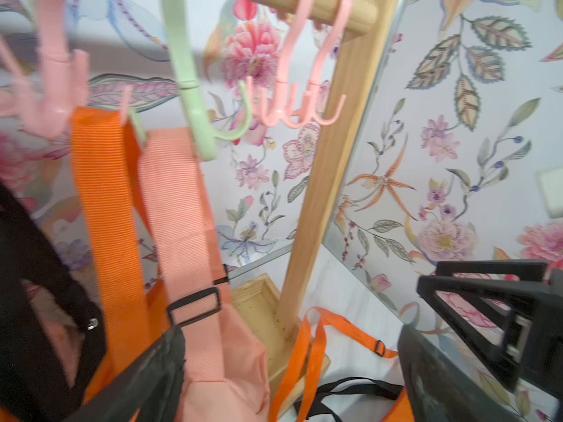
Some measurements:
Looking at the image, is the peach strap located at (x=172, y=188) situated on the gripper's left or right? Relative to the gripper, the peach strap located at (x=172, y=188) is on the left.
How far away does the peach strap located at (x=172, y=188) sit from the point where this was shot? The z-distance from the camera to the peach strap located at (x=172, y=188) is 172 millimetres.
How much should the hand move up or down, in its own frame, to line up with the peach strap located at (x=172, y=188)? In gripper coordinates, the vertical delta from the gripper's pointing axis to the peach strap located at (x=172, y=188) is 21 millimetres up.
